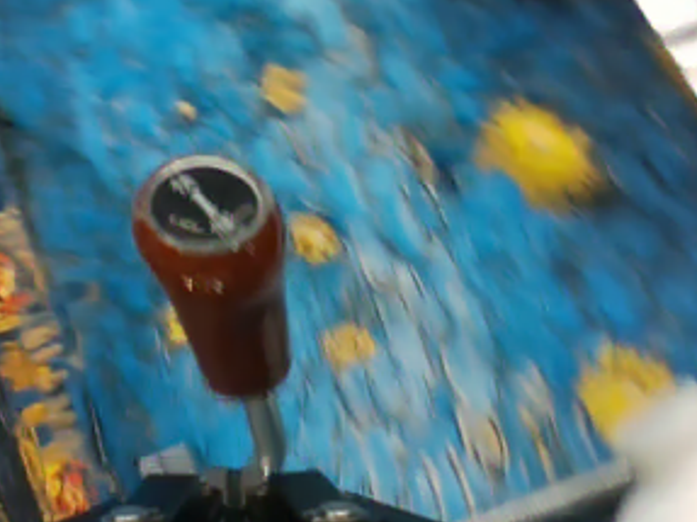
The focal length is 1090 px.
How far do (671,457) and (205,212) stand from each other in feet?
0.707

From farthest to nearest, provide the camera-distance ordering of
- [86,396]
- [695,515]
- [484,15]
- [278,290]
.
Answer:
[484,15] → [86,396] → [695,515] → [278,290]

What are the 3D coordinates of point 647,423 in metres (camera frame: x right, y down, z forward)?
(0.112, 0.061, 0.433)

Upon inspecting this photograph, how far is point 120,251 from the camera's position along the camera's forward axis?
0.518 metres

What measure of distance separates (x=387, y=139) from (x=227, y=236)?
0.243m

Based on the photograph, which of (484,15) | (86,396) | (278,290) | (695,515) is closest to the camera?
(278,290)

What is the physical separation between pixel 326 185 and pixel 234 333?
0.215 metres

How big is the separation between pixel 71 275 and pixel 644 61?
295 mm

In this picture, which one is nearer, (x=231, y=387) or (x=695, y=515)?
(x=231, y=387)

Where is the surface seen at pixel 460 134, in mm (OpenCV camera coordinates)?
(54, -61, 533)

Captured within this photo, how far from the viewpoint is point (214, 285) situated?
0.305 m

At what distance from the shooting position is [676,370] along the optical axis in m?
0.521

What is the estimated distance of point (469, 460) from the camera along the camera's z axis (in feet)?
1.683

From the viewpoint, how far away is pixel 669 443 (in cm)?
42.5

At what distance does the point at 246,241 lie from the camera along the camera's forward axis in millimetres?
300

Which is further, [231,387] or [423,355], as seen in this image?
[423,355]

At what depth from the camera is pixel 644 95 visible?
21.23 inches

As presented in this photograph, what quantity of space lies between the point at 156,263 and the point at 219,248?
2.2 centimetres

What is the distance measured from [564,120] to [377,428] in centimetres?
17.2

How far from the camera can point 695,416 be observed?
428 millimetres

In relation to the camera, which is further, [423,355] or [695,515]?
[423,355]

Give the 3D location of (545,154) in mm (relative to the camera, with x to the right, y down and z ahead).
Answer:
(94, -51, 533)

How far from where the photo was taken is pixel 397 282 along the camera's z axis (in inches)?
20.41
